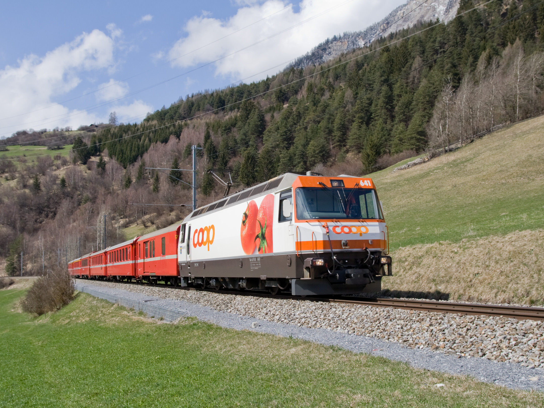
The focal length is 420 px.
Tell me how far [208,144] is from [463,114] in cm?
4491

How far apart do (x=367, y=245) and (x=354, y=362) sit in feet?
19.0

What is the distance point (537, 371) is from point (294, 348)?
11.9ft

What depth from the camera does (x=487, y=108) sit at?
5222cm

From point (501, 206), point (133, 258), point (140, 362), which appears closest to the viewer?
point (140, 362)

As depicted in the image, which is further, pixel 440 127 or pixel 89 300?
pixel 440 127

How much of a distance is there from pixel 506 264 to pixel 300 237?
7282mm

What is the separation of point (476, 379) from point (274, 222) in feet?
25.4

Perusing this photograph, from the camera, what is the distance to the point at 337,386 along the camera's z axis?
16.9 feet

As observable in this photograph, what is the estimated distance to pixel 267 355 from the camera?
718 centimetres

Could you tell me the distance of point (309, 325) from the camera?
9775 millimetres

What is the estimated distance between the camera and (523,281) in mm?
12602

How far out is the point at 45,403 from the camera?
6370mm

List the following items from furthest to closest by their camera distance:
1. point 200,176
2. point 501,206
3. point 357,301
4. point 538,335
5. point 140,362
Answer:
point 200,176
point 501,206
point 357,301
point 140,362
point 538,335

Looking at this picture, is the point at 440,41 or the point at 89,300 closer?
the point at 89,300

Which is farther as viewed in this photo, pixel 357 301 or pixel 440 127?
pixel 440 127

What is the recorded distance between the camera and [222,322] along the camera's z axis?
10846 millimetres

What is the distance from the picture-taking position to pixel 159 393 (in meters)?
5.79

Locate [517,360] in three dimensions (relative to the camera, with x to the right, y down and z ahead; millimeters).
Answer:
(3423, 2182, 5952)

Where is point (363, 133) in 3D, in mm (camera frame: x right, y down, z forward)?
(14848, -11509, 69273)

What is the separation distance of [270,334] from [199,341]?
1.61 metres

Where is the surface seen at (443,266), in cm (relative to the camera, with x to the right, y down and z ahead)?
(624, 229, 1548)

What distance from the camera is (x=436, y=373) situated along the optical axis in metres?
5.40
